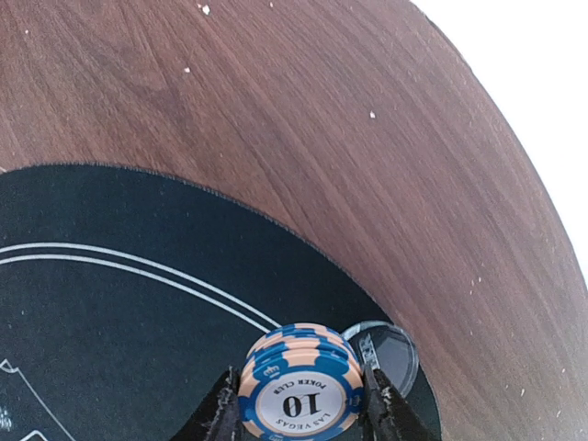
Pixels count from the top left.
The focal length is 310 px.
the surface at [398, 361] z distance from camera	0.165 m.
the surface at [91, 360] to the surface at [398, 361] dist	0.174 m.
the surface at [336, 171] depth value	0.183 m.
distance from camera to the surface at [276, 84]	0.181 m.
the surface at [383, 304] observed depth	0.179 m.
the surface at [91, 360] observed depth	0.130 m.
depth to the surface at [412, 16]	0.227 m.
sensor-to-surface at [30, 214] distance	0.131 m.
